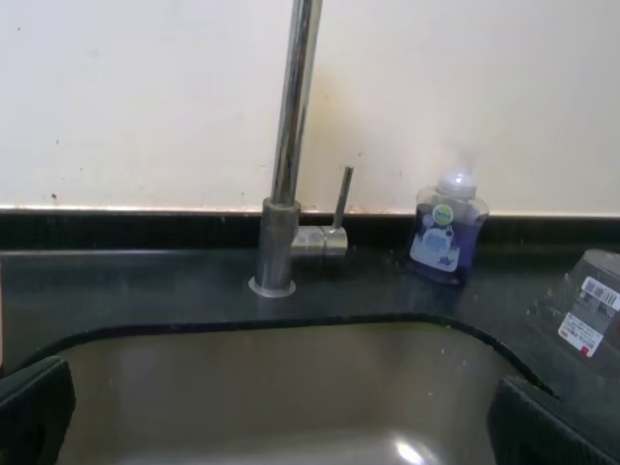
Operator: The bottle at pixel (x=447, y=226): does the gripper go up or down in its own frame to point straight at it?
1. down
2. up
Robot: 1
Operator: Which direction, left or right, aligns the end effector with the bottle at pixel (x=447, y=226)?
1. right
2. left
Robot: 1
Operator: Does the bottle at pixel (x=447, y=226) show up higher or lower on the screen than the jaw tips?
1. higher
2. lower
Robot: 1
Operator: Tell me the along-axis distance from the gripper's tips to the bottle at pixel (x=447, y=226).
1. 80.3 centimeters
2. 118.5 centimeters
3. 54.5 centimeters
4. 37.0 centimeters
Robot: 4
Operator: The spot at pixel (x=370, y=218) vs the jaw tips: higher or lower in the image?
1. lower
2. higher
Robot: 2
